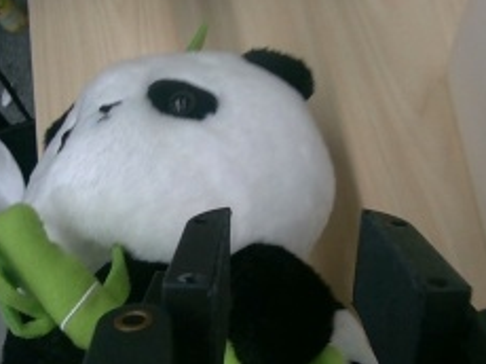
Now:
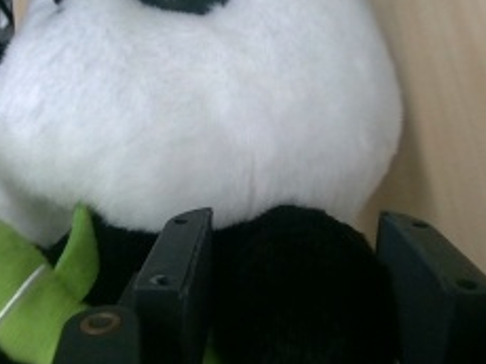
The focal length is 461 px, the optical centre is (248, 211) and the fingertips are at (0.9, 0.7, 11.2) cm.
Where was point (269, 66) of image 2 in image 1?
[245, 153]
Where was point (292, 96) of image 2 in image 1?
[260, 171]
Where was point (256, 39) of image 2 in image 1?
[236, 135]
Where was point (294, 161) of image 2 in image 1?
[262, 214]
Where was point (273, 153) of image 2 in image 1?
[248, 208]
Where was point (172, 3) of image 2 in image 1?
[179, 113]
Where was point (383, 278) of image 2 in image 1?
[328, 294]
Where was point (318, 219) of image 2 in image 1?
[281, 250]
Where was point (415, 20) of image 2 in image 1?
[349, 111]
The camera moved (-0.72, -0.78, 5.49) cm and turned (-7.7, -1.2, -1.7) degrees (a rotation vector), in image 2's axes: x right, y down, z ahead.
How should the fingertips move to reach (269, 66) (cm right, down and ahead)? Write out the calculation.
Match in image 1: (245, 153)
Lens distortion: small
Corrected for the turn = (245, 153) rotated by (7.7, 1.2, 1.7) degrees = (257, 89)
Disparity in y = 89 − 66 = 23 px
Pixels from centre = 89 − 211 = -122 px
Depth = (focal length × move down − pixels from centre × move ahead) / disparity = (461 × (-0.78) − (-122) × 5.49) / 23 = (-359.58 − (-669.78)) / 23 = 310.2 / 23 = 13.5 cm
Right of the camera = (x − centre x) × depth / focal length = (269 − 248) × 13.5 / 461 = 0.6 cm
Down from the camera = (y − centre y) × depth / focal length = (66 − 211) × 13.5 / 461 = -4.2 cm
Offset = (right, down, depth) − fingertips = (0.6, -4.2, 13.5) − (0.9, 0.7, 11.2) = (-0.3, -4.9, 2.3) cm
Would closing now pinch that exact spot? no
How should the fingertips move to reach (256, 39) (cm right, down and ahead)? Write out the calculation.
Match in image 1: (236, 135)
Lens distortion: small
Corrected for the turn = (236, 135) rotated by (7.7, 1.2, 1.7) degrees = (249, 69)
Disparity in y = 69 − 39 = 30 px
Pixels from centre = 69 − 211 = -142 px
Depth = (focal length × move down − pixels from centre × move ahead) / disparity = (461 × (-0.78) − (-142) × 5.49) / 30 = (-359.58 − (-779.58)) / 30 = 420 / 30 = 14.0 cm
Right of the camera = (x − centre x) × depth / focal length = (256 − 248) × 14.0 / 461 = 0.2 cm
Down from the camera = (y − centre y) × depth / focal length = (39 − 211) × 14.0 / 461 = -5.2 cm
Offset = (right, down, depth) − fingertips = (0.2, -5.2, 14.0) − (0.9, 0.7, 11.2) = (-0.7, -5.9, 2.8) cm
Would closing now pinch that exact spot? no
